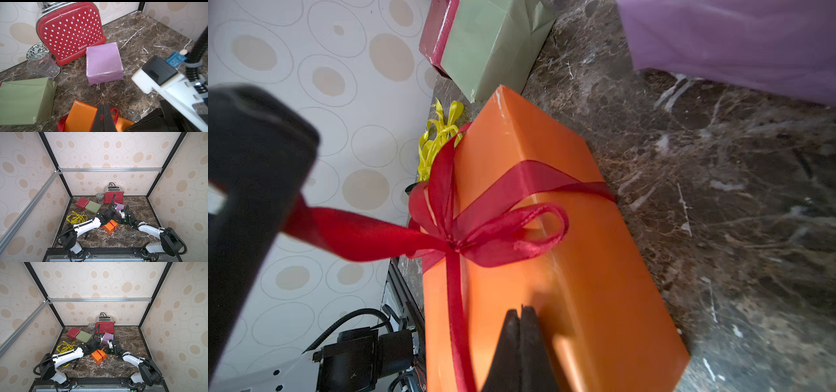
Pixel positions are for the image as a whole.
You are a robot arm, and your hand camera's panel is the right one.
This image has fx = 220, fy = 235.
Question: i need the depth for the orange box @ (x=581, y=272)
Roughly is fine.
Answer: About 10 cm

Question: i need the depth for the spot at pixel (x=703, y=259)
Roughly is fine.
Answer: About 14 cm

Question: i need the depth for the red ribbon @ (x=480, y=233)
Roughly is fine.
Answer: About 12 cm

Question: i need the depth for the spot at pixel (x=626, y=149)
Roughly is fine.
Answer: About 19 cm

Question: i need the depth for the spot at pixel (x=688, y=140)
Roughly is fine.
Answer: About 15 cm

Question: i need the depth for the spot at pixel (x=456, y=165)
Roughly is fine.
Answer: About 17 cm

